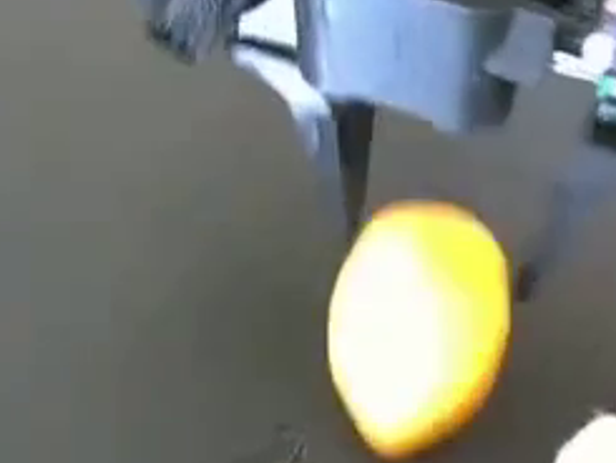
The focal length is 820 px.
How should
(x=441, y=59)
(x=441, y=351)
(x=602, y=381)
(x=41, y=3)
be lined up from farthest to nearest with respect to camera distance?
(x=41, y=3)
(x=602, y=381)
(x=441, y=351)
(x=441, y=59)

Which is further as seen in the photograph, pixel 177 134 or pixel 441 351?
pixel 177 134

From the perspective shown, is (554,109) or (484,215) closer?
(484,215)

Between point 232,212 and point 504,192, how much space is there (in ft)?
0.36

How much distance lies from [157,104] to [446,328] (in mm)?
197

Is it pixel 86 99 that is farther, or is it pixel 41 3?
pixel 41 3

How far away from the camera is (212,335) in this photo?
11.80 inches

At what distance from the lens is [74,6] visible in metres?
0.42

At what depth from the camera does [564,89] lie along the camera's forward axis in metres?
0.37

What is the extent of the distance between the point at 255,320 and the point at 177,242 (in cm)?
4.8

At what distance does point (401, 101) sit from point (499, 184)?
173mm

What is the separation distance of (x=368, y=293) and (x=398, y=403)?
0.03m

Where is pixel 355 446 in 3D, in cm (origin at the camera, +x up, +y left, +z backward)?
(-7.1, -1.6, -26.8)

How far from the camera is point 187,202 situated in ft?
1.11

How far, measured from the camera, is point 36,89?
1.264ft

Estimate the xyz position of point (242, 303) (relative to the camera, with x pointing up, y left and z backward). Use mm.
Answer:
(-27, 22, -307)

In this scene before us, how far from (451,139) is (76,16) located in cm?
18.5

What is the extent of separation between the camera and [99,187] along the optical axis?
34.7 cm

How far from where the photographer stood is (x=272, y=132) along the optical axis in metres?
0.36

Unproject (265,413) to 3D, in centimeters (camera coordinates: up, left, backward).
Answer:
(-6.2, 1.4, -27.8)

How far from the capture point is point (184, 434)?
0.28 metres

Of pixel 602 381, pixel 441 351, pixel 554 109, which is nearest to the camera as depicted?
pixel 441 351

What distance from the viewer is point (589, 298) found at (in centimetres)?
29.8
